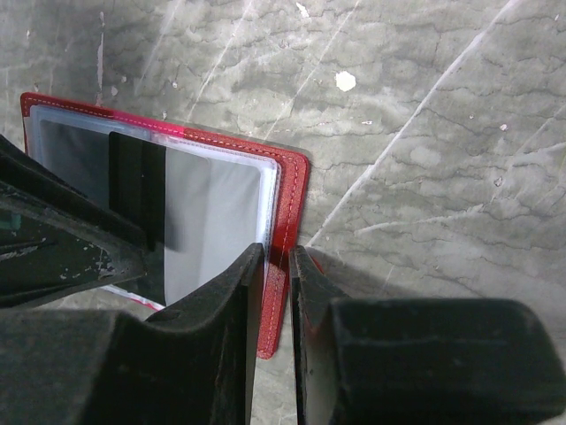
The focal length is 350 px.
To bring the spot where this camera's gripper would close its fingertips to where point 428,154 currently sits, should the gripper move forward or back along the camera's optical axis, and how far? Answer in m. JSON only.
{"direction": "back", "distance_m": 0.026}

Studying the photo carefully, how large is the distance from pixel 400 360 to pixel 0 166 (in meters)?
0.157

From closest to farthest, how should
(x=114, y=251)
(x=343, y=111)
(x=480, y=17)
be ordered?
(x=480, y=17)
(x=343, y=111)
(x=114, y=251)

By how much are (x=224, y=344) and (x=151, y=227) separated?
12.1cm

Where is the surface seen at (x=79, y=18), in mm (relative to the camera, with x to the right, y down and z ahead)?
(-99, -90, 161)

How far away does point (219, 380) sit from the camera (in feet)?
0.200

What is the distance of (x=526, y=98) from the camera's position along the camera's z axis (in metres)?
0.109

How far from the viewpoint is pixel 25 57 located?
0.590ft

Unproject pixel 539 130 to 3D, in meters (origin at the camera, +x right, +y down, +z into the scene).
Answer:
(0.080, -0.025, 0.110)

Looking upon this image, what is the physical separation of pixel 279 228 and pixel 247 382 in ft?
0.217

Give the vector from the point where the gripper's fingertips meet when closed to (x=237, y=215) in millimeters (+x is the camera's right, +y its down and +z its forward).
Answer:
(-20, -14, 4)

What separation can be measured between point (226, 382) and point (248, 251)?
0.238 feet

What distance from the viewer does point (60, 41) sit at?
16.9cm

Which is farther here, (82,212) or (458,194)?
(82,212)

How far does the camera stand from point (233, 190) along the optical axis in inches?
5.94

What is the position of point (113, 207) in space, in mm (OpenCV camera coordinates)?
(-89, -1, 175)

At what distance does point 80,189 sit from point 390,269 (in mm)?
159

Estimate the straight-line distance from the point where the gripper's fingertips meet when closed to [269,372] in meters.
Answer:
0.075

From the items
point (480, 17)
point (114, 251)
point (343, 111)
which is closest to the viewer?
point (480, 17)

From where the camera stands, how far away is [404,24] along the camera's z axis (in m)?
0.115

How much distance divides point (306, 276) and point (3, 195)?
0.110 metres

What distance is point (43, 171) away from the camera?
0.497 feet

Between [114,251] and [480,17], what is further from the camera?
[114,251]

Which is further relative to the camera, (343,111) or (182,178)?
(182,178)

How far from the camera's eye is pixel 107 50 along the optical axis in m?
0.160

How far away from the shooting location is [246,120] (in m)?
0.145

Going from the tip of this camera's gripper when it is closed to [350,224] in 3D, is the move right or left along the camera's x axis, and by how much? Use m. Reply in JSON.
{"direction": "right", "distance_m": 0.028}
